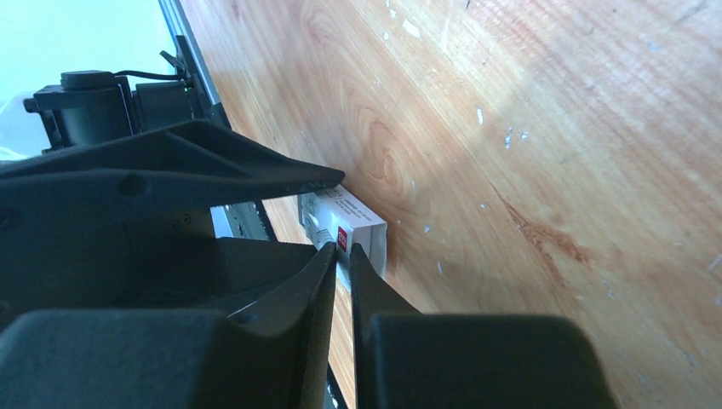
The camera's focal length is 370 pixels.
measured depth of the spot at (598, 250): 80 millimetres
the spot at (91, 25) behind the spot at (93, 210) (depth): 478 millimetres
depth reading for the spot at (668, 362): 73 millimetres
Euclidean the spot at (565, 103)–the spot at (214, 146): 151 millimetres
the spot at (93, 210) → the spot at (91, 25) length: 662 millimetres
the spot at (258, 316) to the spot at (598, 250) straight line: 74 millimetres
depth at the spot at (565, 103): 79 millimetres
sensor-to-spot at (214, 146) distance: 176 millimetres
